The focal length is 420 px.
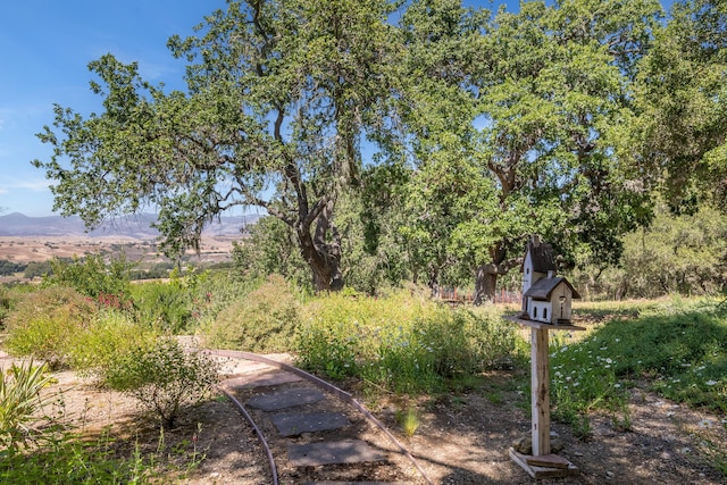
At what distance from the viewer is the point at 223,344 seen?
855 centimetres

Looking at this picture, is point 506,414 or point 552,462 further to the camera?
point 506,414

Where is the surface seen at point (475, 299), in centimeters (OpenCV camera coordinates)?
(404, 205, 1515)

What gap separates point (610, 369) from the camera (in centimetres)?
644

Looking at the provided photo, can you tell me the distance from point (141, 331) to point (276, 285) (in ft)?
9.98

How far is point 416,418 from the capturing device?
491cm

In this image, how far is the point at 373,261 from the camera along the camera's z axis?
60.1 ft

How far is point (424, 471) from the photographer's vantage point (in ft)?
12.1

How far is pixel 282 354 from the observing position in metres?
8.23

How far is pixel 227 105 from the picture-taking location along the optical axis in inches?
463

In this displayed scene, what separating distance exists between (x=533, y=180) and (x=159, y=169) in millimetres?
11038

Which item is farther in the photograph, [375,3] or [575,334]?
[375,3]

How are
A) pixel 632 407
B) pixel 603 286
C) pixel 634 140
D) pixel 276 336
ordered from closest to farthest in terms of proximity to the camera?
pixel 632 407, pixel 276 336, pixel 634 140, pixel 603 286

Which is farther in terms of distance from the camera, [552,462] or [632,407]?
[632,407]

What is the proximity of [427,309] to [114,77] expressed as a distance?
11055 millimetres

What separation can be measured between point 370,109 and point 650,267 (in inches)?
893

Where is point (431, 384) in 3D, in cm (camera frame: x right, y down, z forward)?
(94, 198, 586)

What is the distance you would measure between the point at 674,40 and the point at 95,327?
534 inches

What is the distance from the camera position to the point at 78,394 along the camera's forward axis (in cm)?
597

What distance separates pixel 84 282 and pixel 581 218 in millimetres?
14357

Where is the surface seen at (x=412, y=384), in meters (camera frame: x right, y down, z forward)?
(0.68, 1.96, 5.78)

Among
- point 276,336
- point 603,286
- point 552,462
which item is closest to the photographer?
point 552,462

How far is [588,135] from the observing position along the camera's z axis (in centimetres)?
1266
